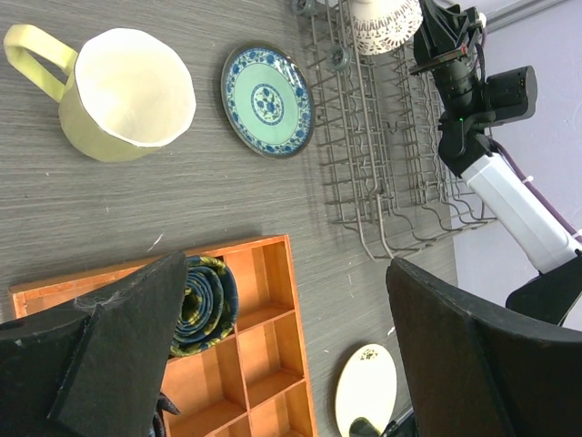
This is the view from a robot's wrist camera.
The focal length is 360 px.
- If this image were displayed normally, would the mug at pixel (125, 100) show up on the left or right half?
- left
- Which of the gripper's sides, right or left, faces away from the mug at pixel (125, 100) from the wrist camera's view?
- right
